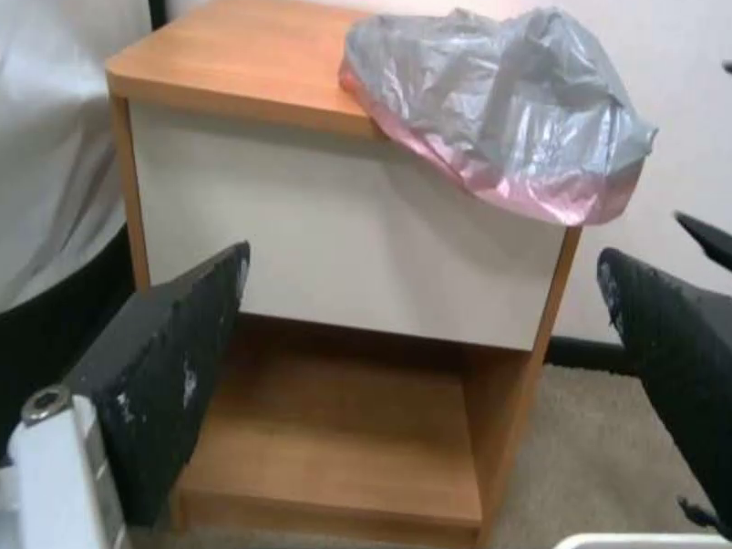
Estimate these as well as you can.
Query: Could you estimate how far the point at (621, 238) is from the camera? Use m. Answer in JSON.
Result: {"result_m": 0.722}
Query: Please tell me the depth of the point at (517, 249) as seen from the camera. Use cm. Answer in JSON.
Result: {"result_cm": 37.4}
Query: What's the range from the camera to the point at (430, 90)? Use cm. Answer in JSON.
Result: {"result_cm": 28.0}
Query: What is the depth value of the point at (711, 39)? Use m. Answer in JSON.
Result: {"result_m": 0.587}
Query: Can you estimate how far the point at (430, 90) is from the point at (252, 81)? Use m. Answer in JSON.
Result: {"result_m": 0.142}
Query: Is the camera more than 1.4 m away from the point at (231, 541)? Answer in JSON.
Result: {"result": false}
